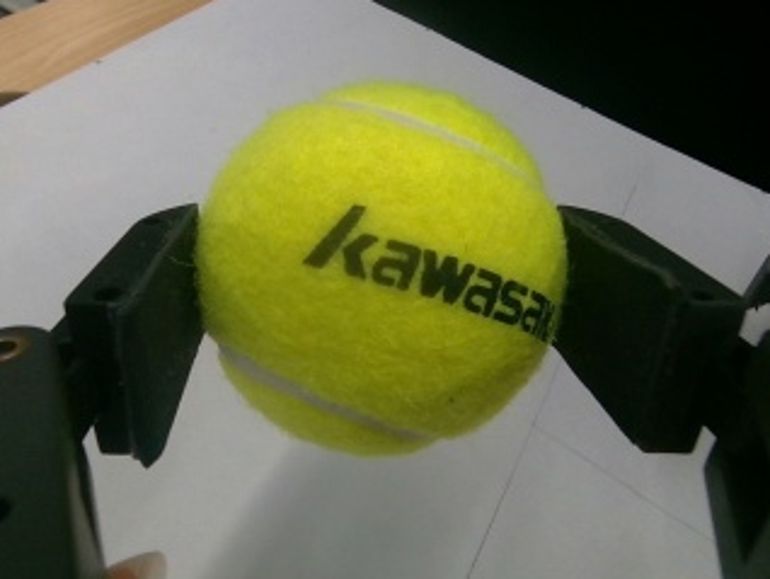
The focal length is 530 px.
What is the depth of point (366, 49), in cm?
36.5
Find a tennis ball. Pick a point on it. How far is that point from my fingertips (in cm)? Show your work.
Where the fingertips would meet: at (364, 265), depth ≈ 10.8 cm
Tennis ball: at (381, 245), depth ≈ 6.2 cm
Ahead = object depth - fingertip depth = 6.2 - 10.8 = -4.6 cm
Right of the fingertips ≈ 0.0 cm
Down from the fingertips ≈ 0.0 cm
Total distance = √(ahead² + right² + down²) = √((-4.6)² + 0.0² + 0.0²) = 4.6 cm
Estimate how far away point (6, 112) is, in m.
0.269
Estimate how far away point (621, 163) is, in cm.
33.5
